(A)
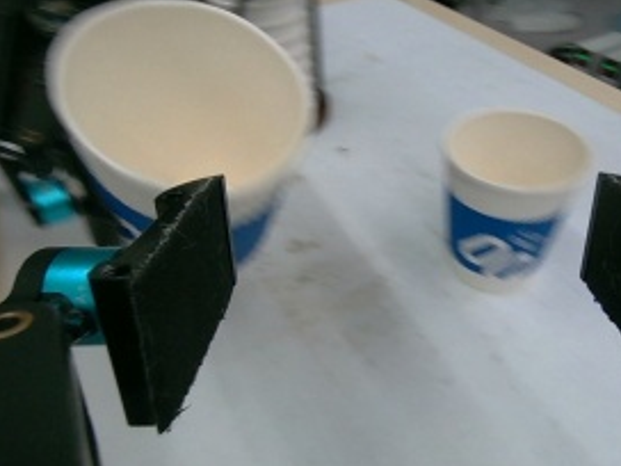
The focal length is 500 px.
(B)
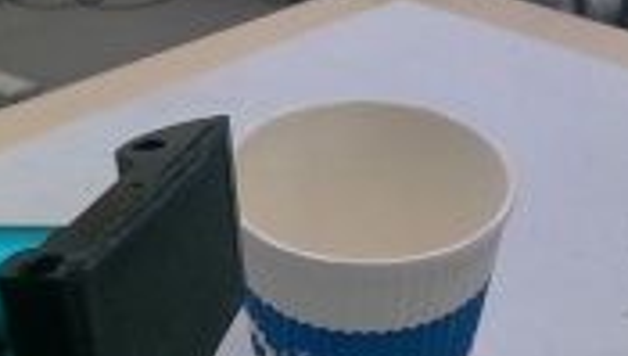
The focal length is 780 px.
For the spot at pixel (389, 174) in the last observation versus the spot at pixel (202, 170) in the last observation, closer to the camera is the spot at pixel (202, 170) in the last observation.
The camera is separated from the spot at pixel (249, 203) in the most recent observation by 22.1 cm.
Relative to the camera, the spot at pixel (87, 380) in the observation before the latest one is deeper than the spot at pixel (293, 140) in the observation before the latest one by 12.5 cm.
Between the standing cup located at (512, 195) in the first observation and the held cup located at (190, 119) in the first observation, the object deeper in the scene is the standing cup.
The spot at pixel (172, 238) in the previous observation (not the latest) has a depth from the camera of 8.3 cm.
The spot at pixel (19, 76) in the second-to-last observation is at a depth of 20.4 cm.
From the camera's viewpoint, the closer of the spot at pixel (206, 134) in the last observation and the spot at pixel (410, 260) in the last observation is the spot at pixel (206, 134) in the last observation.
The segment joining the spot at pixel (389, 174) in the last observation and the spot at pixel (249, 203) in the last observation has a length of 4.4 cm.
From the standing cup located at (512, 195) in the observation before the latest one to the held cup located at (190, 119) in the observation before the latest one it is 15.3 cm.
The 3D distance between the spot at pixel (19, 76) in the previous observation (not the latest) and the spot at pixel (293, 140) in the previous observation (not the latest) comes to 11.7 cm.
